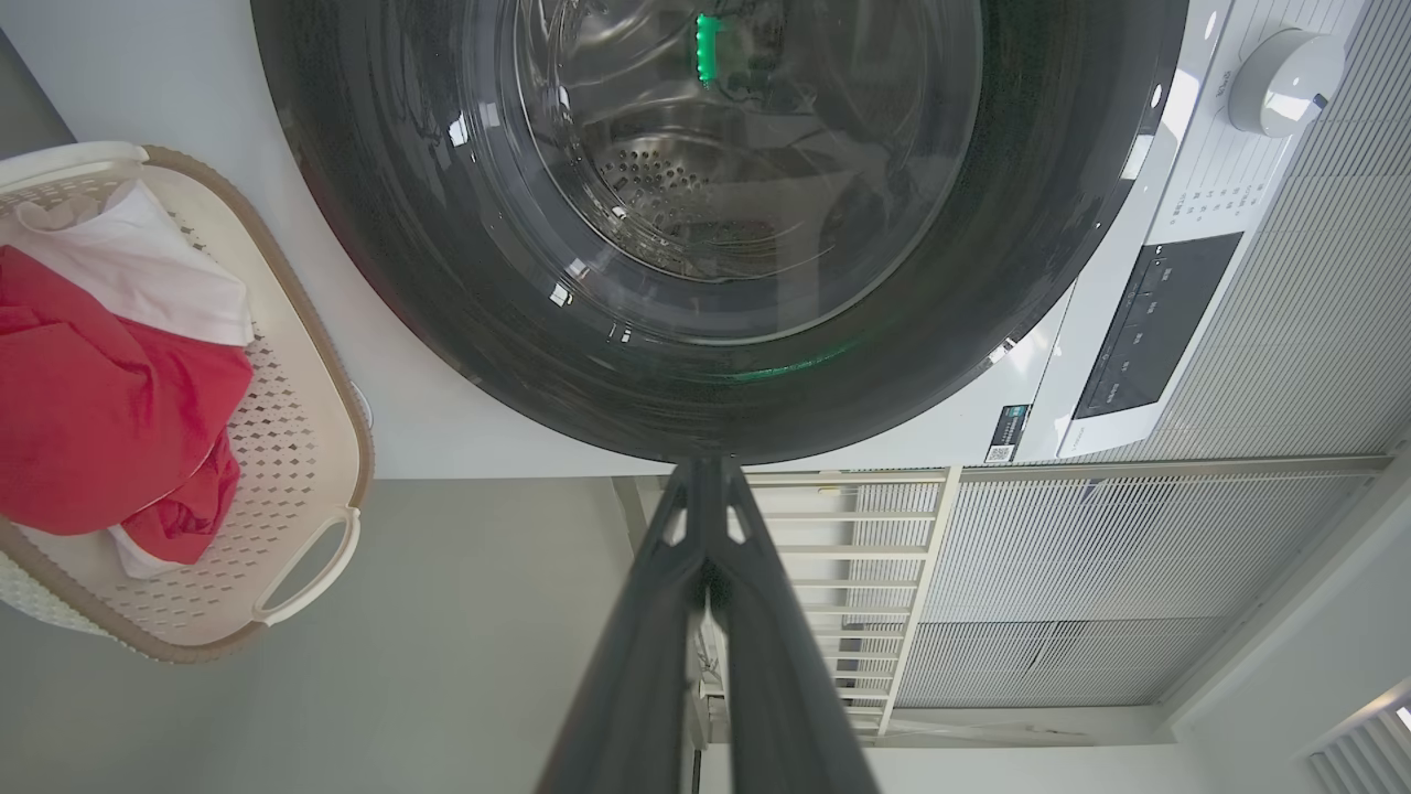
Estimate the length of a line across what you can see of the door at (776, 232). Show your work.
True span ~ 46.7 cm
Opposite edges: (335, 232), (1105, 232)
Span in the image = 1105 - 335 = 770 px
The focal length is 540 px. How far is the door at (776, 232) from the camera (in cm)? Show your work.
Distance from the camera = focal length * true span / span in the image = 540 * 46.7 / 770 = 32.8 cm
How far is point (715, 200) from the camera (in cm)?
37.5
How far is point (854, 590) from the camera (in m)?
1.846
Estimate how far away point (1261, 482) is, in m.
1.573
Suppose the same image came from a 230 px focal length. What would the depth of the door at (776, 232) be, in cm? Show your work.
Distance from the camera = focal length * true span / span in the image = 230 * 46.7 / 770 = 13.9 cm
